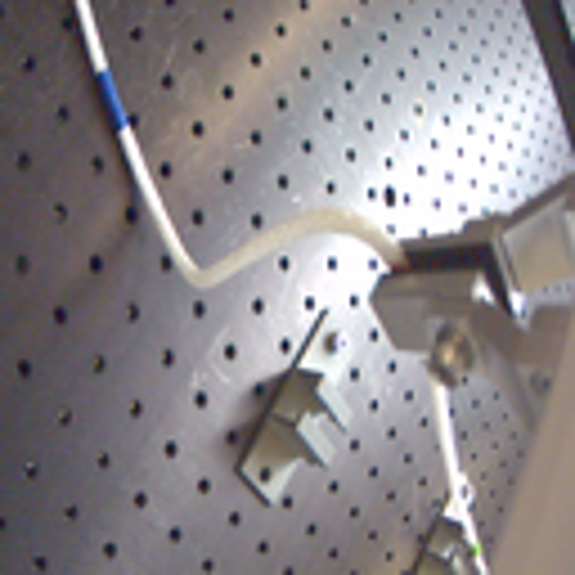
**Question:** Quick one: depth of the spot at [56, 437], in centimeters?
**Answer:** Approx. 19.4 centimeters

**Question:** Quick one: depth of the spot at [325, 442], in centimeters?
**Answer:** Approx. 24.6 centimeters

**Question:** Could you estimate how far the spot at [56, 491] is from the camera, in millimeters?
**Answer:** Approx. 193 millimeters

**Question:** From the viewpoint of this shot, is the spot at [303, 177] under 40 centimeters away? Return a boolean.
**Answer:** True

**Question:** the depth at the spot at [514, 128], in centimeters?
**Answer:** Approx. 43.2 centimeters

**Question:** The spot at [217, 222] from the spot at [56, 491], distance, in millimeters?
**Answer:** Approx. 129 millimeters

